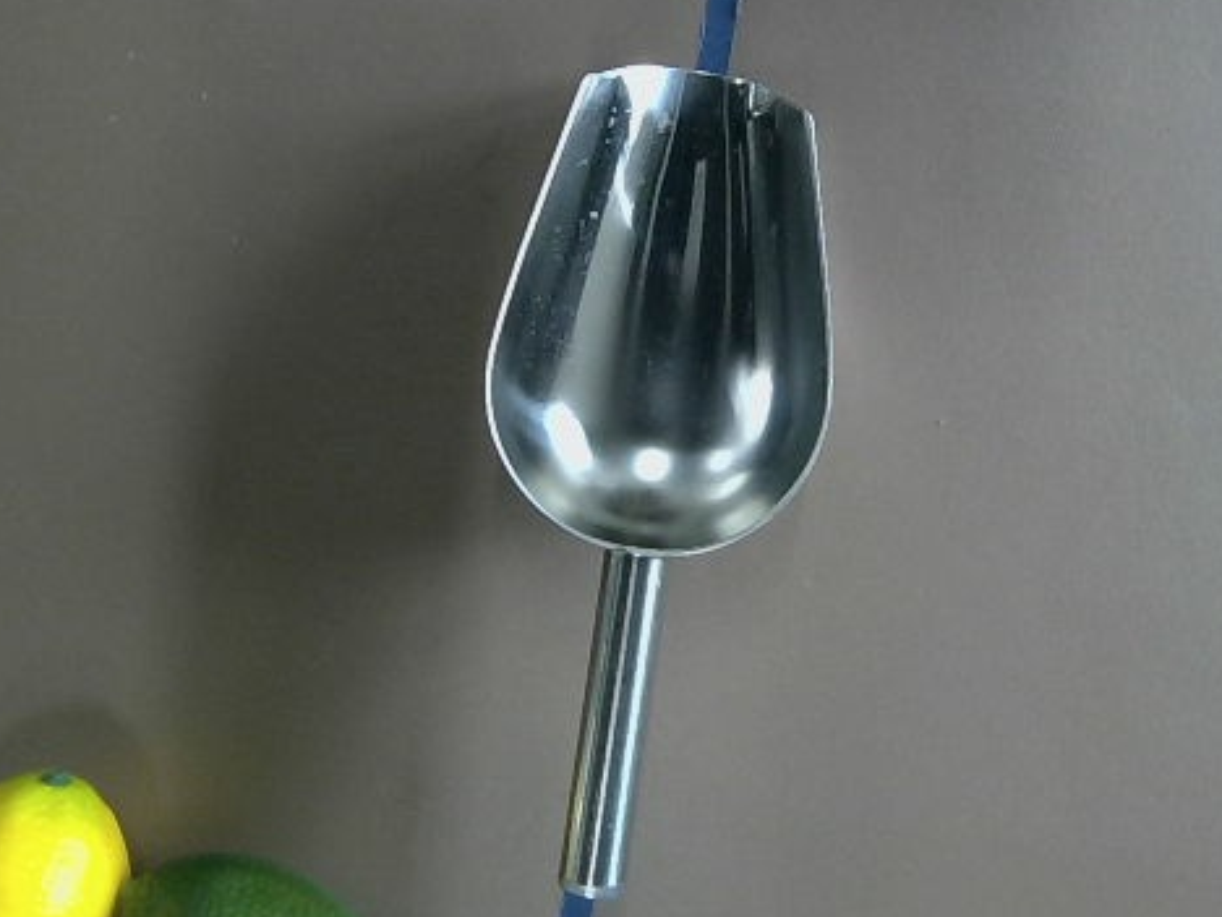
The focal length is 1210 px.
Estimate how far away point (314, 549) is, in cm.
38.8
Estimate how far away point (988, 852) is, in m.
0.39
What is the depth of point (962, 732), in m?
0.39
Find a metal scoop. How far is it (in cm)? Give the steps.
Position in the image: (659, 356)
Edges: (515, 482), (800, 482)
Size in pixels = 800 - 515 = 285 px
Actual size ≈ 8.1 cm
Distance = focal length × actual size / size in pixels = 1210 × 8.1 / 285 = 34.4 cm
